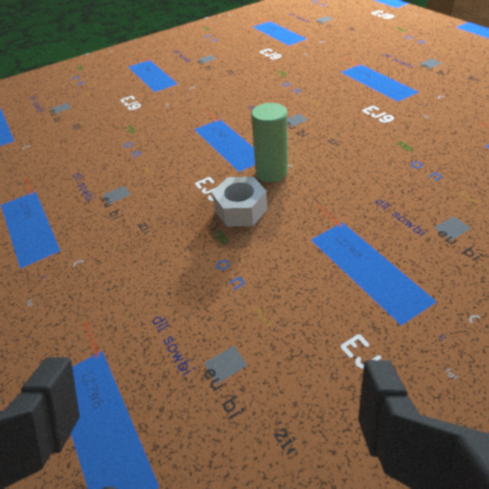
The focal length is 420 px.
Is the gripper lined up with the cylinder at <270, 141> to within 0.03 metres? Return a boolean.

False

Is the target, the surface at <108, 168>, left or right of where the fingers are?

Left

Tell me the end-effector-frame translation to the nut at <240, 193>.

0.003 metres right, 0.026 metres up, 0.182 metres forward

